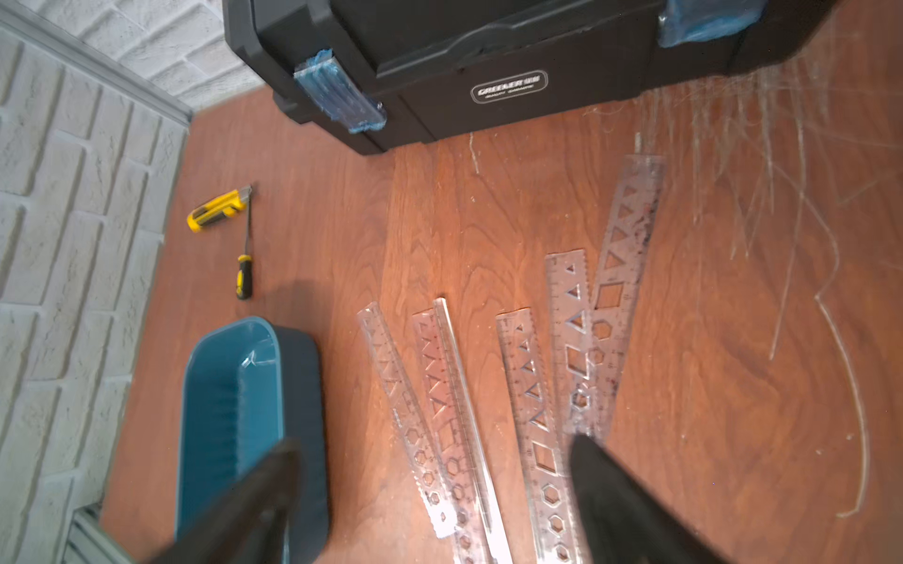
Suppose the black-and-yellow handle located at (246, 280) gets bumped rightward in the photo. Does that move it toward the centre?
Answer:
yes
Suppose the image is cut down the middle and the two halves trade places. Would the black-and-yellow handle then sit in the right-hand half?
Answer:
yes
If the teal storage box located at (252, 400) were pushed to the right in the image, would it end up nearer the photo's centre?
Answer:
yes
